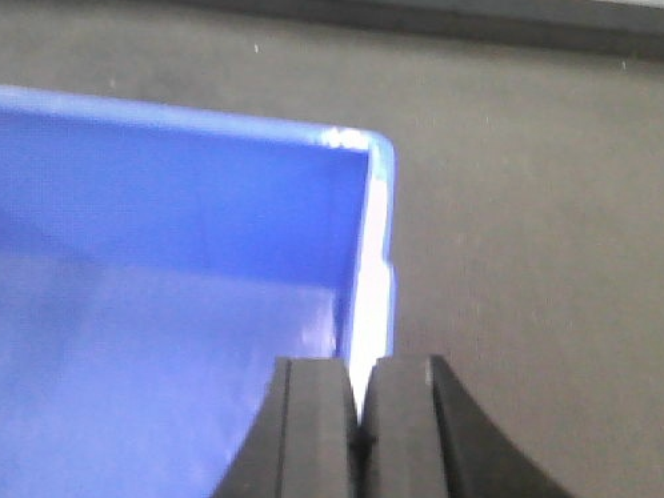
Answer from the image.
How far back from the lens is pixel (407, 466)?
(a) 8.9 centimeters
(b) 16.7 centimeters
(a)
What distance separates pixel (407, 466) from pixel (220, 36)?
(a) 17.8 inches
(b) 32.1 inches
(b)
